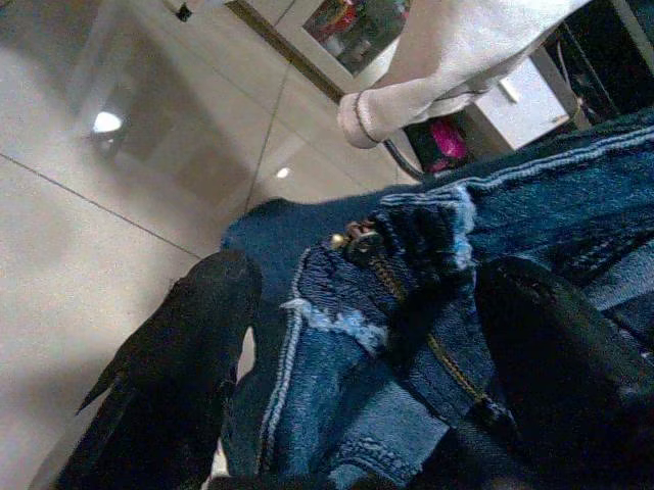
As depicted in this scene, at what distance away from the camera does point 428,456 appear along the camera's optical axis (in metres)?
0.115

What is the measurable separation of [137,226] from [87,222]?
84 millimetres

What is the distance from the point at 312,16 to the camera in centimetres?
127.6

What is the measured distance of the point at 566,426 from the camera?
0.068 m

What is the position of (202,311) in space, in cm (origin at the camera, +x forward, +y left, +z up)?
(7.1, 2.2, -1.1)

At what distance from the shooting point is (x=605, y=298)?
11.6cm

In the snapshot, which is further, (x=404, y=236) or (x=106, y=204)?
(x=106, y=204)

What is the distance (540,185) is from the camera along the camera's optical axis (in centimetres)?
10.2

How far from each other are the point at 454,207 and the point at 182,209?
81.5 cm

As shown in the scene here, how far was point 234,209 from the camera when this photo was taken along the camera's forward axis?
3.018ft

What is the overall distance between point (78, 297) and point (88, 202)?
0.179 m

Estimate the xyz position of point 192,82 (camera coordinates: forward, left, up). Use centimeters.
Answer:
(97.3, 32.2, 38.5)

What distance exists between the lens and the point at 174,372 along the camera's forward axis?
0.061m

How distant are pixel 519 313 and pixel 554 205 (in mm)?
36

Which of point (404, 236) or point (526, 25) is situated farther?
point (526, 25)

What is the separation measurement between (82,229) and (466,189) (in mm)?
744

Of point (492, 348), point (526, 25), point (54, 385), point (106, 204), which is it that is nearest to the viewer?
point (492, 348)

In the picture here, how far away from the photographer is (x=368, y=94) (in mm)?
233

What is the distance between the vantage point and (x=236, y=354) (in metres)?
0.087

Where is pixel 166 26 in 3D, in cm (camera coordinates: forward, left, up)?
(98.3, 39.0, 52.4)

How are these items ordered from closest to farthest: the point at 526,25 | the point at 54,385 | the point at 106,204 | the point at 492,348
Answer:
the point at 492,348 → the point at 526,25 → the point at 54,385 → the point at 106,204

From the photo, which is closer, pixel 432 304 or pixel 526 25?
pixel 432 304

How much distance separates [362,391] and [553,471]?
5.0 centimetres
